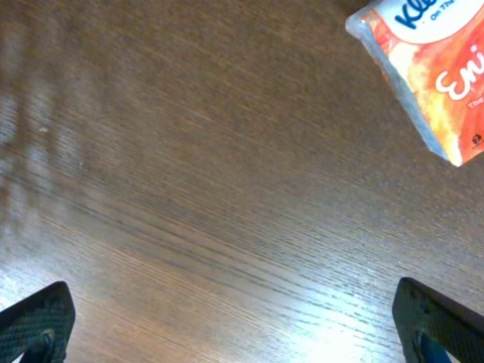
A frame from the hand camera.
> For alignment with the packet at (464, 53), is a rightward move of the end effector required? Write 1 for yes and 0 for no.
1
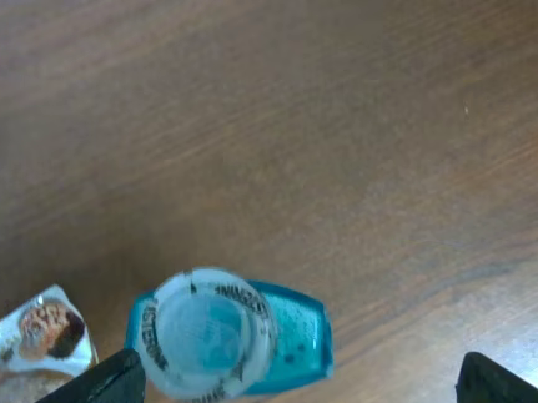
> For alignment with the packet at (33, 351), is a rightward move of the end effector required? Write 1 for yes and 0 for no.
0
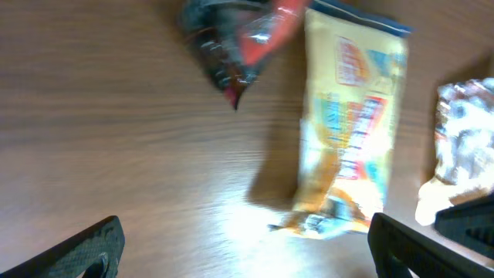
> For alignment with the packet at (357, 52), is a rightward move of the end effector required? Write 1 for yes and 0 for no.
1
